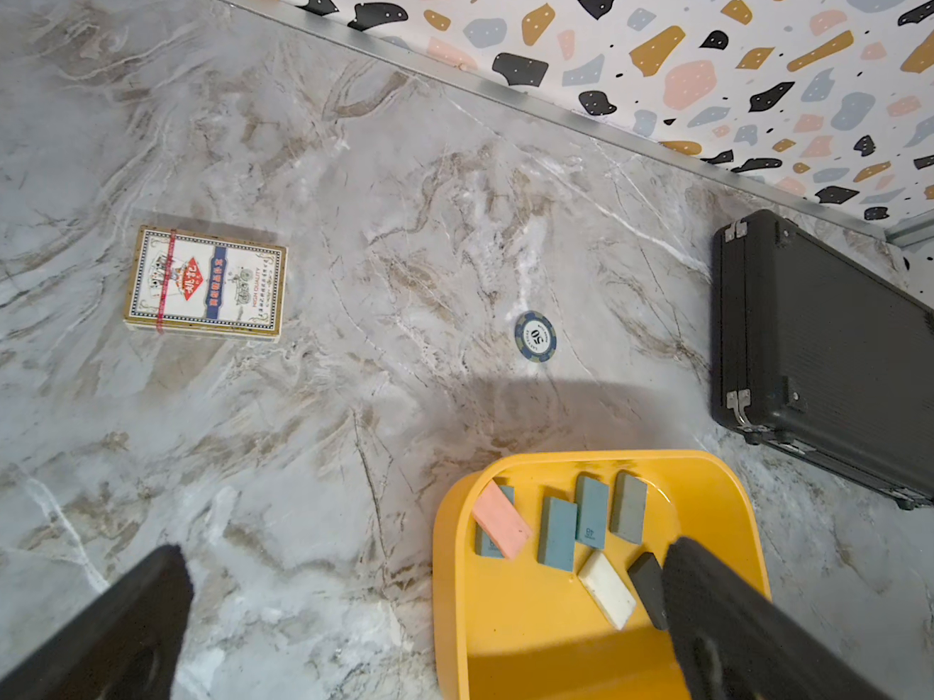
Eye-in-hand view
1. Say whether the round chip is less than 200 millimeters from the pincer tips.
no
